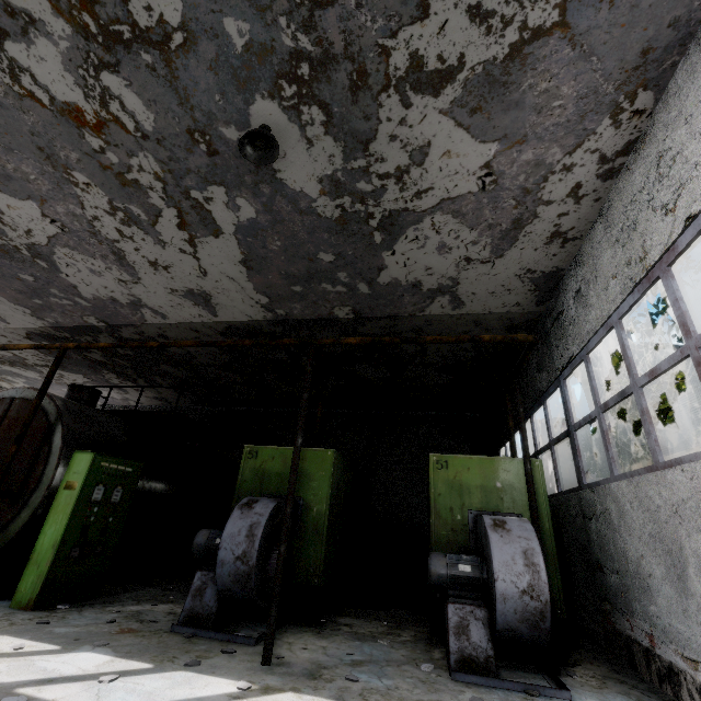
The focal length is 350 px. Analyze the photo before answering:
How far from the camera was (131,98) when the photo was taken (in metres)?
5.09

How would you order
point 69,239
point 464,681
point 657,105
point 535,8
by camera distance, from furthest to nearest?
1. point 69,239
2. point 657,105
3. point 464,681
4. point 535,8

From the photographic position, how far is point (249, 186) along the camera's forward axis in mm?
6309

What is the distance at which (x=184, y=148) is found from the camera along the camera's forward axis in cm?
574

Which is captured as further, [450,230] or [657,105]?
[450,230]

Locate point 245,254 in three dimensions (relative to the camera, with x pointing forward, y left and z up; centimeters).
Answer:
(796, 238, 218)

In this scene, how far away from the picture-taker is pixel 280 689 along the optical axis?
3.73 metres

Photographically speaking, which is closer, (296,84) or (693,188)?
(693,188)

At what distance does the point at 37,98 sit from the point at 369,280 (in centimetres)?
640

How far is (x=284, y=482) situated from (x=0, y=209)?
821 cm

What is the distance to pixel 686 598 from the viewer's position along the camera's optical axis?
13.8 ft

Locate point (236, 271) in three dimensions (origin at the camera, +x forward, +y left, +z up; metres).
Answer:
(8.53, 2.79, 1.93)

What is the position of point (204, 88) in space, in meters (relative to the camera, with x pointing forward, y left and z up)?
(4.89, 2.04, 3.66)

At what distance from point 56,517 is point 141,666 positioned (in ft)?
11.7

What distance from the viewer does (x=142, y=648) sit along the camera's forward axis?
14.6ft

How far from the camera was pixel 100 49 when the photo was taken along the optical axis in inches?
180

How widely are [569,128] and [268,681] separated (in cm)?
799

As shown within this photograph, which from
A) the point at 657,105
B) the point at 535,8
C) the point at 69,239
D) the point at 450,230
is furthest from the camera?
the point at 69,239

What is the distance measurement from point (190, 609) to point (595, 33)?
9428 millimetres

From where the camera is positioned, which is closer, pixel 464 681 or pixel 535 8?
pixel 535 8

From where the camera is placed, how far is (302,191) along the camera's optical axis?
248 inches

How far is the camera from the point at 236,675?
3965 mm

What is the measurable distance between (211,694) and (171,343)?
5.33m
